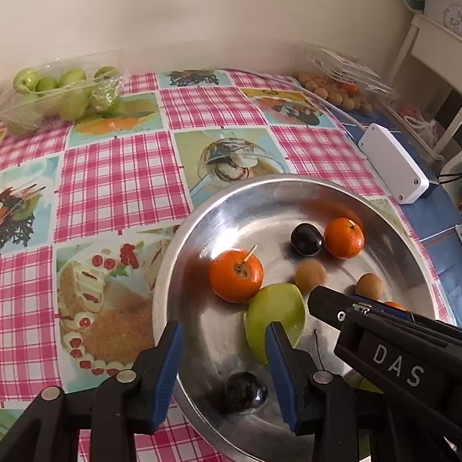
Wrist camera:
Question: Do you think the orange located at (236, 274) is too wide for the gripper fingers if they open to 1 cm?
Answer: yes

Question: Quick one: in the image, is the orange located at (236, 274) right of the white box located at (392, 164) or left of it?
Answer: left

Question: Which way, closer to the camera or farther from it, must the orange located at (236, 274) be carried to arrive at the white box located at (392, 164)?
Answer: farther

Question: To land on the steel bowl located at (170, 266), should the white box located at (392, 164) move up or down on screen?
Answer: down

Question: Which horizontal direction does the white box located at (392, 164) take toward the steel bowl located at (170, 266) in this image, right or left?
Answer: left

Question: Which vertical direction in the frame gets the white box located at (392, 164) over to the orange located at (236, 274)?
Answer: down

